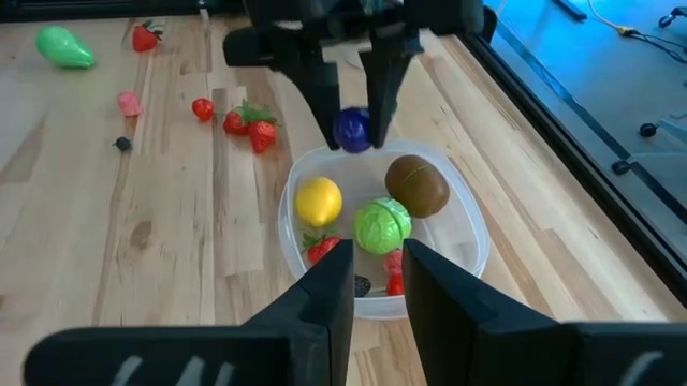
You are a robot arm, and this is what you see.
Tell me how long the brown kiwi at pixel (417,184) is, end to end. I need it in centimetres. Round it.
Estimated 6 centimetres.
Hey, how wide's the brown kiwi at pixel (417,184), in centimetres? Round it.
5 centimetres wide.
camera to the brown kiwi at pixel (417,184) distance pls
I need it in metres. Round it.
0.32 metres, roughly.
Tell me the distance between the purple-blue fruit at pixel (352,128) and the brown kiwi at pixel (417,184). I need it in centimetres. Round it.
Best guess: 9 centimetres.
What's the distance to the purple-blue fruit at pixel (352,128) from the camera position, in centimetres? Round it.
Somewhere near 26 centimetres.
